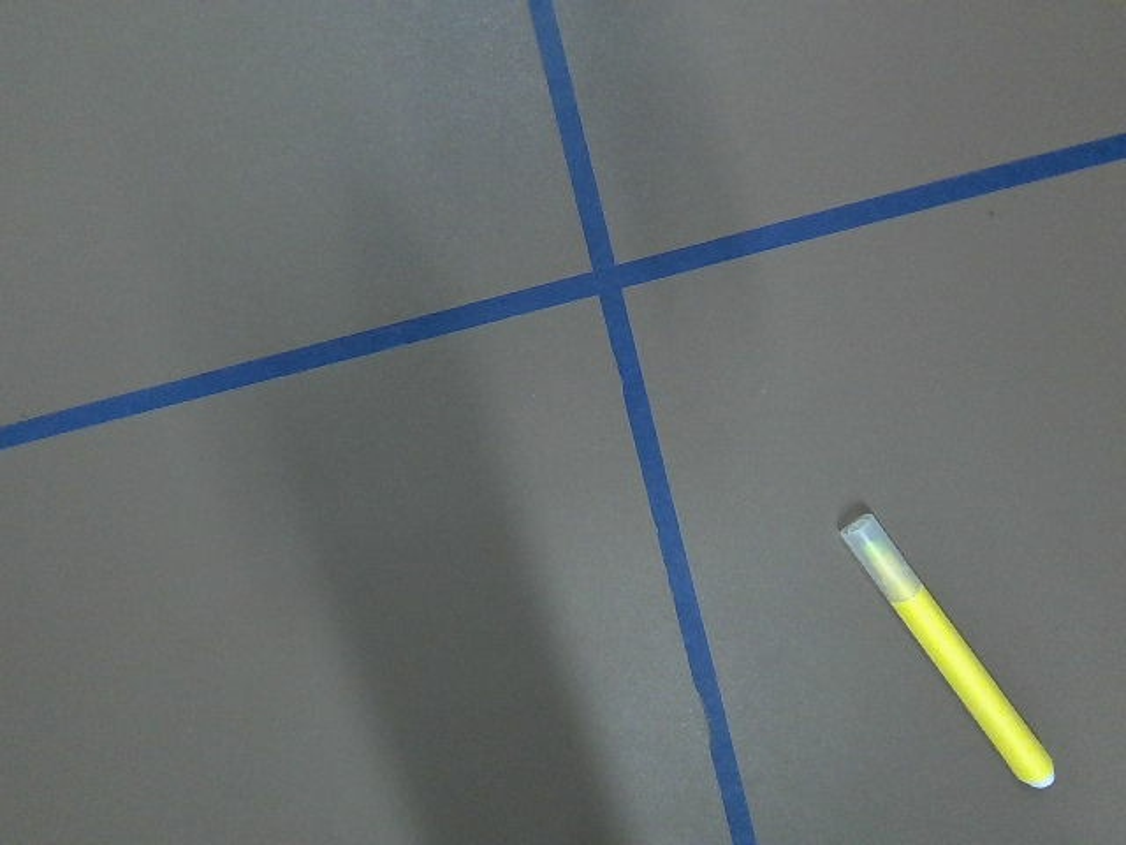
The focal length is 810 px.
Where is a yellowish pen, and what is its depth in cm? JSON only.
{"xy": [1014, 740], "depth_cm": 34.3}
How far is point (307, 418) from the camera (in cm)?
35.9
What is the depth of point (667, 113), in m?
0.34
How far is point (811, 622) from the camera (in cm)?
35.2
